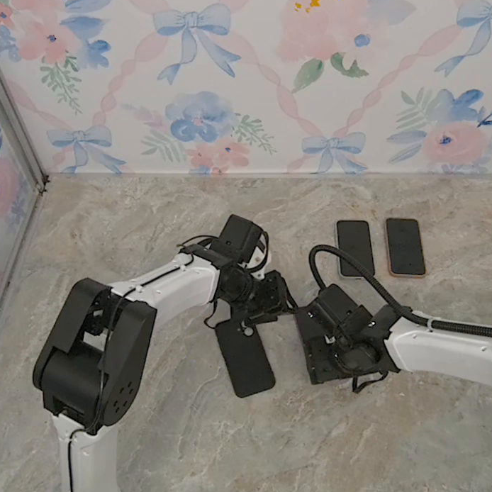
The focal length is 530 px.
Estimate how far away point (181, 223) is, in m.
1.153
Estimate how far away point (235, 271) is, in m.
0.711
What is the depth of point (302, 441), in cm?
86.3
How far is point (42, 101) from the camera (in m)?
1.114
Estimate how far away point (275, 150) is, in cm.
121.9
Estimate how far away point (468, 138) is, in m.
1.191
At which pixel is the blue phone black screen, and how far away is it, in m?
(355, 245), 1.103 m
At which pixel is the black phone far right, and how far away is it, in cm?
(405, 257), 108.6 cm
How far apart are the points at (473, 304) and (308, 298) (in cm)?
32.0
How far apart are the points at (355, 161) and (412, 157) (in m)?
0.131
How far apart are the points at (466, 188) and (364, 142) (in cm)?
25.9
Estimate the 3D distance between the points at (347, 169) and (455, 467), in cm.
68.2
